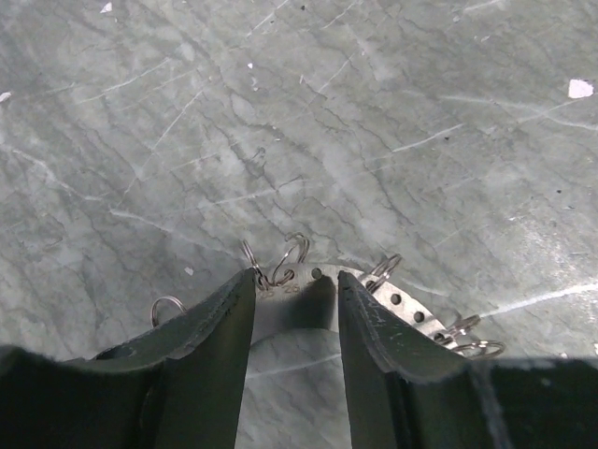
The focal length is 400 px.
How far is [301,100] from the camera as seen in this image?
179 mm

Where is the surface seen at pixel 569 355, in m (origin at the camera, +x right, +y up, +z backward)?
(0.107, -0.052, -0.154)

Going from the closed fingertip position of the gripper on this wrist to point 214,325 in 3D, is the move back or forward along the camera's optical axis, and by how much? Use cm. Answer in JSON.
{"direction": "back", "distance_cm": 6.0}

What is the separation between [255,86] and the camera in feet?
0.601

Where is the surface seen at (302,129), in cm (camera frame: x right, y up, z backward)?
(0.2, 4.2, -17.8)

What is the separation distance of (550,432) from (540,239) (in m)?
0.152

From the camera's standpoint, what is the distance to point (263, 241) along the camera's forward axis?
0.176m

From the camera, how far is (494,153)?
16.5cm

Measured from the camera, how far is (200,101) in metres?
0.186

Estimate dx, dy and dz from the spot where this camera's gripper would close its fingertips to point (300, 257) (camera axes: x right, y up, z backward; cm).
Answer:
(0.2, 0.4, -2.3)

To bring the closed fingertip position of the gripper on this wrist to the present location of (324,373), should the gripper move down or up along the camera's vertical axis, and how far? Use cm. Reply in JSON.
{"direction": "down", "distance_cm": 4.3}

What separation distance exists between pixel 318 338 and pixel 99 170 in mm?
126

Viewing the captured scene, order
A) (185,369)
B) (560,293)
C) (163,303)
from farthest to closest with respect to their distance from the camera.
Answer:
(163,303) → (560,293) → (185,369)

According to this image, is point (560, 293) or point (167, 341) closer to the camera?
point (167, 341)

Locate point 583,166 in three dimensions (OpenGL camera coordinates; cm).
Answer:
(11.6, 2.3, -15.9)

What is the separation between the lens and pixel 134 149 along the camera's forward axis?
0.619 feet

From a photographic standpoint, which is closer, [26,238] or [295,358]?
[295,358]

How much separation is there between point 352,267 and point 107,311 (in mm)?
111

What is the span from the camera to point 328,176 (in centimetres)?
17.4

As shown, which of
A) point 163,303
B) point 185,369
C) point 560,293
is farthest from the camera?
point 163,303

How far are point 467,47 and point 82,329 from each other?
0.211 metres

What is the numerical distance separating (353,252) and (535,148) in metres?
0.087

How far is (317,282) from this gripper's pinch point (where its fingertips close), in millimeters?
23

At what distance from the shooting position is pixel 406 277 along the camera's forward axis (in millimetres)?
165

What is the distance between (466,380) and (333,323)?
135 millimetres

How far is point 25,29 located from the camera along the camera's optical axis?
0.204 m

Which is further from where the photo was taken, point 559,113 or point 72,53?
point 72,53
